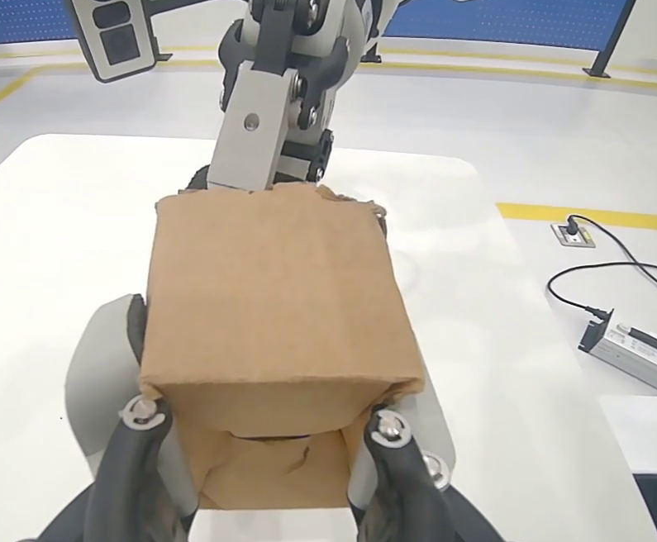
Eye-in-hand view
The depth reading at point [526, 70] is 2.956 m.
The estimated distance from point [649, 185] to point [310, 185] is 2.268 m.
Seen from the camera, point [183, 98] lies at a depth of 2.286 m.
